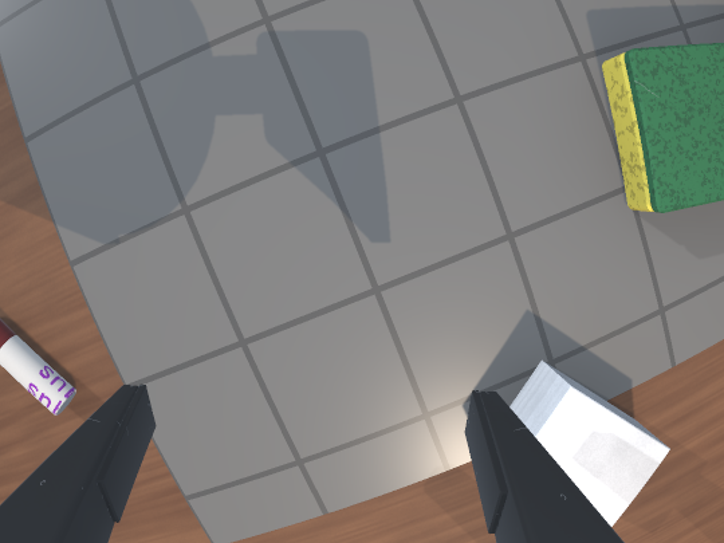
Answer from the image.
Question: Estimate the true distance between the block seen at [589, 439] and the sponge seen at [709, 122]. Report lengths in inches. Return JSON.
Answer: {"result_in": 5.0}

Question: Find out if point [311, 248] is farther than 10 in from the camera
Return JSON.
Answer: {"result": false}

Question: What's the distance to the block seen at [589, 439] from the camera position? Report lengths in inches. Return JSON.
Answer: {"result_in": 7.3}

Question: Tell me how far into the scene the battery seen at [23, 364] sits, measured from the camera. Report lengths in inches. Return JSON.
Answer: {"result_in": 7.6}

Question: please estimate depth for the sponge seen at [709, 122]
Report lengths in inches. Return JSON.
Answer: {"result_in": 7.0}

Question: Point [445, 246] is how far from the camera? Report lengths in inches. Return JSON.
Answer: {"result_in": 8.1}

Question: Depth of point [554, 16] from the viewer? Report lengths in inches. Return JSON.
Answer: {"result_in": 7.6}

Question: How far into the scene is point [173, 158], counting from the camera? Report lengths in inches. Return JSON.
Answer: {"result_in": 7.8}

